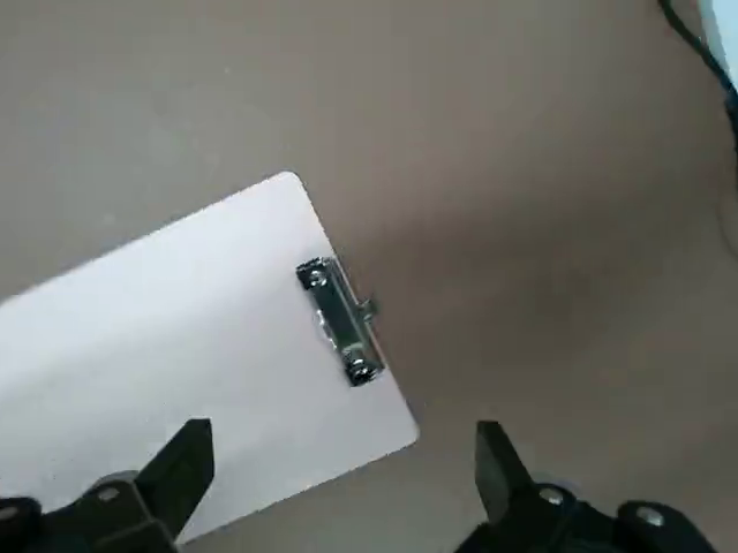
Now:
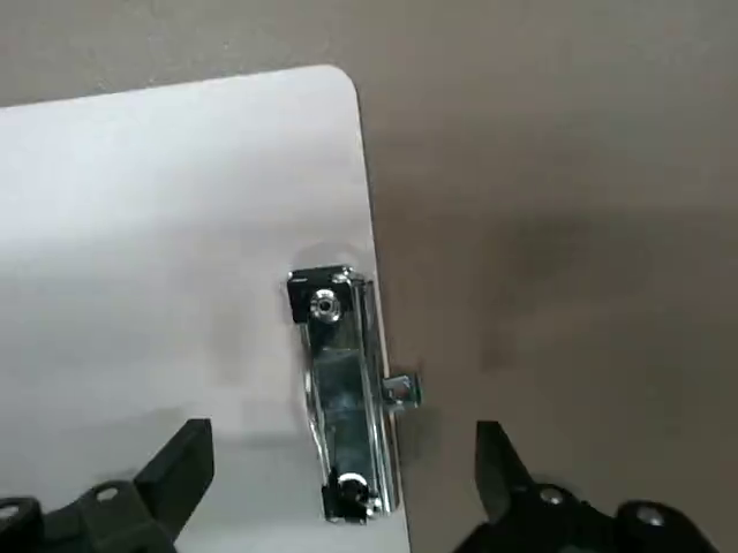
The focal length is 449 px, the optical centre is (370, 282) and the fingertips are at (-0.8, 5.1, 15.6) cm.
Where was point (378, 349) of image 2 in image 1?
[349, 292]
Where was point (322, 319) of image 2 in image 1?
[317, 285]
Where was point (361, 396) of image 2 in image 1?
[348, 317]
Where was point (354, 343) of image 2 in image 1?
[336, 292]
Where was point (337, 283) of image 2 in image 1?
[318, 266]
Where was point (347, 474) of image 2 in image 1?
[354, 358]
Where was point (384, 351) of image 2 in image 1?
[352, 293]
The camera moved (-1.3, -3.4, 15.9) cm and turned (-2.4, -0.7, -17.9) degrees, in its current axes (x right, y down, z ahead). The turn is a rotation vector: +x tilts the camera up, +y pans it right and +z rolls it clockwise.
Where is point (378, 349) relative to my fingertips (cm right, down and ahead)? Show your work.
Match in image 1: (349, 292)
Lens distortion: small
Corrected for the turn = (349, 292) rotated by (2.4, 0.7, 17.9) degrees = (355, 267)
Parallax in y = 267 - 349 = -82 px
Pixels from centre = 267 - 282 = -15 px
Depth = (focal length × move down - pixels from centre × move ahead) / parallax = (449 × (-3.4) - (-15) × 15.9) / (-82) = (-1526.6 - (-238.5)) / (-82) = -1288.1 / (-82) = 15.7 cm
Right of the camera = (x - centre x) × depth / focal length = (378 - 370) × 15.7 / 449 = 0.3 cm
Down from the camera = (y - centre y) × depth / focal length = (349 - 282) × 15.7 / 449 = 2.3 cm
Offset = (right, down, depth) - fingertips = (0.3, 2.3, 15.7) - (-0.8, 5.1, 15.6) = (1.1, -2.8, 0.1) cm
Between the fingers? no
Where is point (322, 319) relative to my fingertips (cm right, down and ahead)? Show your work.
Match in image 1: (317, 285)
Lens distortion: small
Corrected for the turn = (317, 285) rotated by (2.4, 0.7, 17.9) degrees = (327, 251)
Parallax in y = 251 - 319 = -68 px
Pixels from centre = 251 - 282 = -31 px
Depth = (focal length × move down - pixels from centre × move ahead) / parallax = (449 × (-3.4) - (-31) × 15.9) / (-68) = (-1526.6 - (-492.9)) / (-68) = -1033.7 / (-68) = 15.2 cm
Right of the camera = (x - centre x) × depth / focal length = (322 - 370) × 15.2 / 449 = -1.6 cm
Down from the camera = (y - centre y) × depth / focal length = (319 - 282) × 15.2 / 449 = 1.3 cm
Offset = (right, down, depth) - fingertips = (-1.6, 1.3, 15.2) - (-0.8, 5.1, 15.6) = (-0.8, -3.8, -0.4) cm
Between the fingers? no
